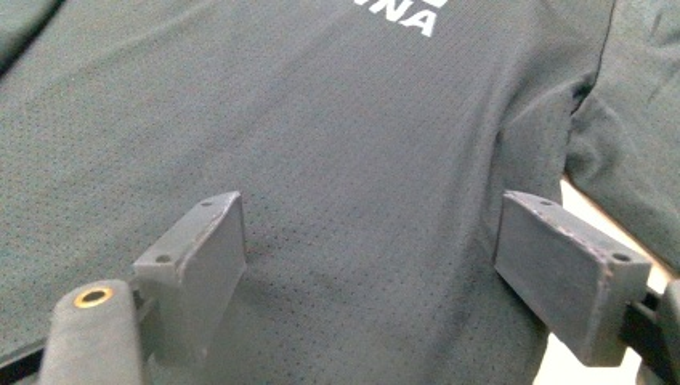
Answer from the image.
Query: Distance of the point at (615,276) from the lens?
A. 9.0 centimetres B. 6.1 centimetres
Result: B
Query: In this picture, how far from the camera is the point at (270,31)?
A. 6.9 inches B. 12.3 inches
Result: A
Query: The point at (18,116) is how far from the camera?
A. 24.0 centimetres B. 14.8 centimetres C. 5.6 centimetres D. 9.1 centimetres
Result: B
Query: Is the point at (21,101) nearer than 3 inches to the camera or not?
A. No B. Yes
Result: A
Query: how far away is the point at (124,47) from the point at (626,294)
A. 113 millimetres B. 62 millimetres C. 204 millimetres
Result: C
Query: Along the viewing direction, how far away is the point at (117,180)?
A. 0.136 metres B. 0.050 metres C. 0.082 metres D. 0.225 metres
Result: A
